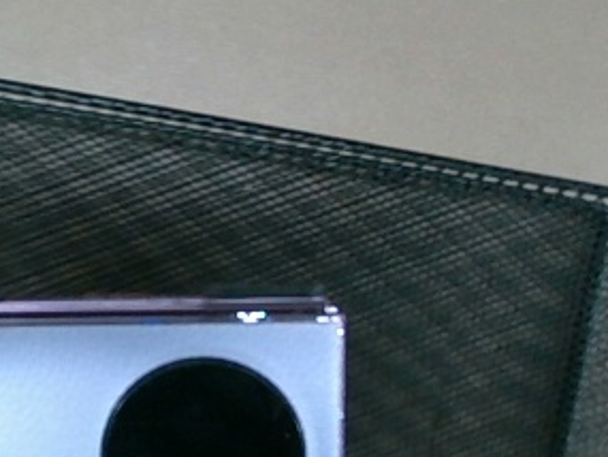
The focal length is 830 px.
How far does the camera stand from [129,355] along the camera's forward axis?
0.13m

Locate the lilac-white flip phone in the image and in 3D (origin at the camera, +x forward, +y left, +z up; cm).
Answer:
[28, 443], at (13.1, 4.5, -3.5)

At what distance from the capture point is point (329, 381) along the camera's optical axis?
13.9cm

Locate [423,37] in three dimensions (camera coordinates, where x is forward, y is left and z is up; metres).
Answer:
(0.307, -0.042, 0.068)

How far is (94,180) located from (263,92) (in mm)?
67

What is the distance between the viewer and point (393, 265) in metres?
0.31

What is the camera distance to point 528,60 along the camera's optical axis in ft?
1.04

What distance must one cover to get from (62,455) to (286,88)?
18.9cm

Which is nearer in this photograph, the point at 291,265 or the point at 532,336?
the point at 291,265

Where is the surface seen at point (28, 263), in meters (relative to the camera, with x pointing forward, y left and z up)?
(0.277, 0.095, -0.012)

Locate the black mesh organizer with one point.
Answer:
(453,314)

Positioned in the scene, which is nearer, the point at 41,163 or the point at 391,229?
the point at 41,163

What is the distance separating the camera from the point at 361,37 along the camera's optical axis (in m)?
0.30

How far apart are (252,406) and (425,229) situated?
18.1 cm

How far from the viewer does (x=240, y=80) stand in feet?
0.96

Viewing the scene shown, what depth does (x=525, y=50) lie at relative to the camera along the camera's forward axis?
0.32 meters

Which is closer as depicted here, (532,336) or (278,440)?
(278,440)

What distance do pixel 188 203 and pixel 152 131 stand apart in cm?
2.8

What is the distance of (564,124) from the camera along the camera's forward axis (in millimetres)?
320
